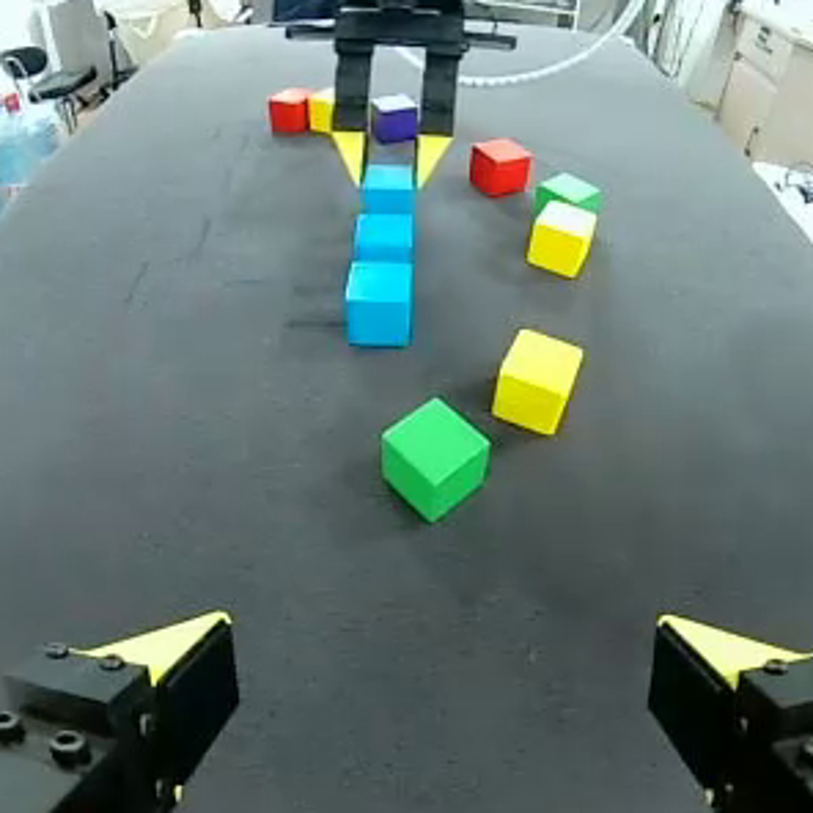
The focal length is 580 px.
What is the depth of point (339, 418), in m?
0.260
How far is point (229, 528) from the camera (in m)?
0.222
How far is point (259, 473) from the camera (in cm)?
23.9
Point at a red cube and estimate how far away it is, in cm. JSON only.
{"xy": [498, 160], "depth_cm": 36.3}
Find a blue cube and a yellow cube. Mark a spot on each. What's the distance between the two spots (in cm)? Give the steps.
Blue cube: at (380, 289), depth: about 27.2 cm
Yellow cube: at (539, 372), depth: about 24.6 cm
Difference in the image plane: about 8.3 cm
Depth difference = 27.2 - 24.6 = 2.6 cm
Straight-line distance = sqrt(difference in the image plane^2 + depth difference^2) = sqrt(8.3^2 + 2.6^2) = 8.7 cm
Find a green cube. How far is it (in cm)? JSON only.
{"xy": [435, 454], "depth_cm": 21.7}
